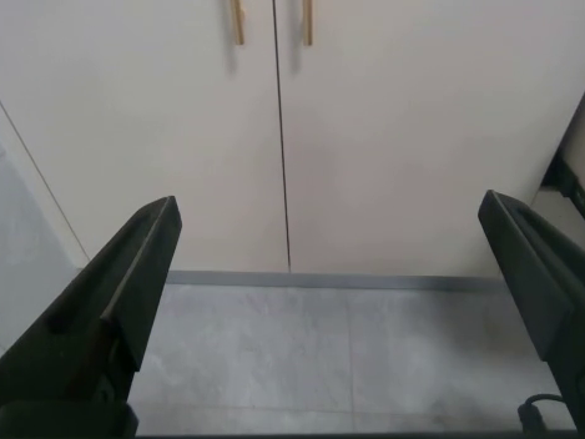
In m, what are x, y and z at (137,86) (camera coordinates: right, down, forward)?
(-0.208, -0.178, 0.551)

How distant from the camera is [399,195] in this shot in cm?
65.5

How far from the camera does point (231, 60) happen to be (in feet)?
1.699

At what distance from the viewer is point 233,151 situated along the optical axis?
614 millimetres

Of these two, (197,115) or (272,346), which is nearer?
(197,115)

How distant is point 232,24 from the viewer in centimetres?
47.9

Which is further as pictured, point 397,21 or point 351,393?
point 351,393

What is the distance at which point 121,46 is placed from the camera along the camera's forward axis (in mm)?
514

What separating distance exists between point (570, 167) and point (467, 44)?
263 millimetres

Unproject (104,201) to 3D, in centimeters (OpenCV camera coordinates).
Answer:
(-32.4, -3.1, 70.4)

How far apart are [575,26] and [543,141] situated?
15.9 cm

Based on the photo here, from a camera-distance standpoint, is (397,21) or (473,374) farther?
(473,374)

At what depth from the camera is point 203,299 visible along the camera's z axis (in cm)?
92.4

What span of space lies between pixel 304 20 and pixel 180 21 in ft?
0.487

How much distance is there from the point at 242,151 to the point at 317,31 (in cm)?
20.4

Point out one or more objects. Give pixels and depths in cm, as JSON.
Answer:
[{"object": "white double cabinet doors", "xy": [277, 121], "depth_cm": 57.6}, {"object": "grey tiled floor", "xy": [277, 358], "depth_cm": 81.3}]

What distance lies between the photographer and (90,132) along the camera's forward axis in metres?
0.607

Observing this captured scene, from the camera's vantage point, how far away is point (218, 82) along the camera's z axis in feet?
1.773
